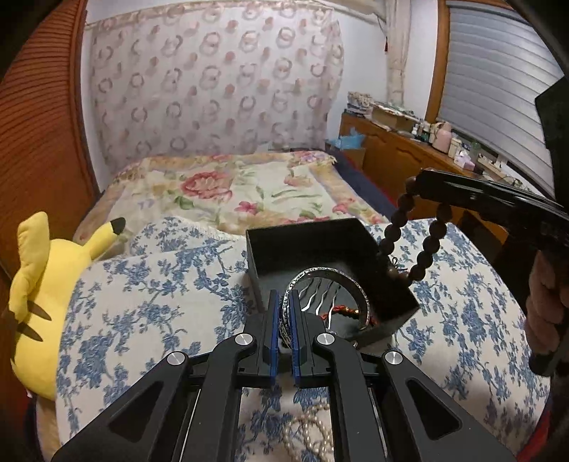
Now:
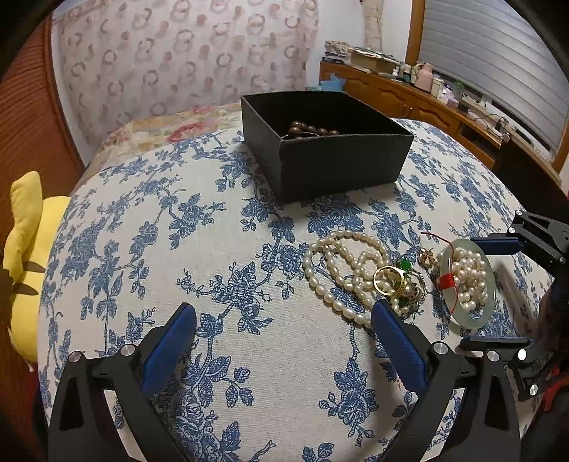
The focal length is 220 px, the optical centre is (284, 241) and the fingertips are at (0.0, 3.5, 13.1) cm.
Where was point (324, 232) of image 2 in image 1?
[306, 403]
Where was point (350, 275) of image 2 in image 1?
[320, 441]
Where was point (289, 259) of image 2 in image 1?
[273, 426]
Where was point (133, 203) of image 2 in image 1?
[137, 329]
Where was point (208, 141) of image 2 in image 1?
[211, 261]
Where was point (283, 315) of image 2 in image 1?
out of view
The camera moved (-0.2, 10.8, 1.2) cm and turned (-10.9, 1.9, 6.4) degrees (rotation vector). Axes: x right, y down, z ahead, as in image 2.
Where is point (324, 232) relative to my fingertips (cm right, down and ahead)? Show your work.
Match in image 1: (306, 403)
Lens distortion: too large to triangulate
Depth by eye ≈ 15.5 cm
Right of the camera = (x - centre x) * depth / focal length = (324 - 284) * 15.5 / 220 = 2.8 cm
Down from the camera = (y - centre y) * depth / focal length = (232 - 241) * 15.5 / 220 = -0.6 cm
From the fingertips = (right, down, depth) - fingertips = (2.8, -0.6, 15.5) - (0.0, 3.5, 13.1) = (2.8, -4.1, 2.4) cm
Is that point where the fingertips would close? no
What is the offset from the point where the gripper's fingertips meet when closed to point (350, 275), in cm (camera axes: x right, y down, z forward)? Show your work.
Match in image 1: (320, 441)
Lens distortion: too large to triangulate
Depth by eye ≈ 13.4 cm
Right of the camera ≈ 4.2 cm
Down from the camera ≈ 2.1 cm
From the fingertips = (right, down, depth) - fingertips = (4.2, 2.1, 13.4) - (0.0, 3.5, 13.1) = (4.2, -1.4, 0.3) cm
Is that point where the fingertips would close? maybe
